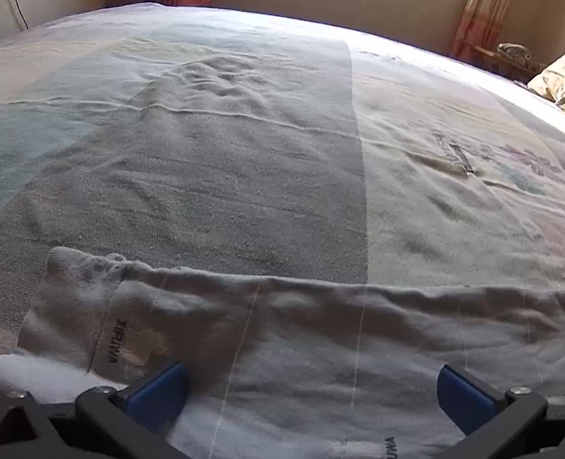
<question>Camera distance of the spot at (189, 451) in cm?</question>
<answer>12 centimetres.</answer>
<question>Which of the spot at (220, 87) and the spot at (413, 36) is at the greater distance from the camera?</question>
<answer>The spot at (413, 36).</answer>
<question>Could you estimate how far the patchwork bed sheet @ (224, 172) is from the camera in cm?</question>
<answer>27 centimetres.</answer>
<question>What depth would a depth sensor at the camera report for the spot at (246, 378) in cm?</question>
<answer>15 centimetres.</answer>
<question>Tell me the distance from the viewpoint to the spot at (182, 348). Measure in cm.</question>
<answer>15 centimetres.</answer>
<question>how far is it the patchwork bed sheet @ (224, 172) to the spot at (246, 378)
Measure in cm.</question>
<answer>16 centimetres.</answer>
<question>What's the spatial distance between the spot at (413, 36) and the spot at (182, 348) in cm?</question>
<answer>262 centimetres.</answer>
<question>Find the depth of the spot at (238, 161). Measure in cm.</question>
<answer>29 centimetres.</answer>
